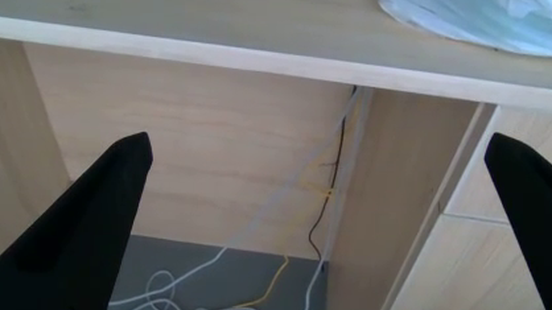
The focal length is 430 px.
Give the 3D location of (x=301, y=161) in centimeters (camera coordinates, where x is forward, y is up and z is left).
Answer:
(99.8, -1.6, -5.9)

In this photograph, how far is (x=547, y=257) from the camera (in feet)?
0.325

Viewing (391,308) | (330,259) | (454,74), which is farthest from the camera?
(330,259)

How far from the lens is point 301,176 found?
103.3 cm

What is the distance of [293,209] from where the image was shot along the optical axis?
1112 millimetres

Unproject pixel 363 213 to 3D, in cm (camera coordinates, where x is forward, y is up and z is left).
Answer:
(76.4, -10.3, -15.5)

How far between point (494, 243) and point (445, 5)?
241 millimetres

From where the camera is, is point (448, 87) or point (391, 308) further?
point (391, 308)

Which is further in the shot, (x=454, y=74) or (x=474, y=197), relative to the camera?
(x=474, y=197)

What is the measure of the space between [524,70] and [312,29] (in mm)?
160

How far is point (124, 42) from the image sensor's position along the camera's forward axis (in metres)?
0.310

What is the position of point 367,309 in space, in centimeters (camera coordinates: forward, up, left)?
(63.8, -22.9, -13.6)

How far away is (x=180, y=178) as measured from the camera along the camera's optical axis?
1.090 m

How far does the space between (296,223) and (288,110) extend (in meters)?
0.365

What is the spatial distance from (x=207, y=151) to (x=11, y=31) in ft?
2.311

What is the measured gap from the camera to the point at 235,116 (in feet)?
3.080

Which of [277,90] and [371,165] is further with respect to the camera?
[277,90]

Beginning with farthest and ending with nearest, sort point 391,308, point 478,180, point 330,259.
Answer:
point 330,259, point 391,308, point 478,180

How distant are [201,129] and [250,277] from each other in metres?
0.456

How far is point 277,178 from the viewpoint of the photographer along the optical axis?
3.429ft

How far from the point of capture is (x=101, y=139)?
3.408 feet

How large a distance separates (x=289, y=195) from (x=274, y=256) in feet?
0.805

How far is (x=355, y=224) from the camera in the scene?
0.829 m
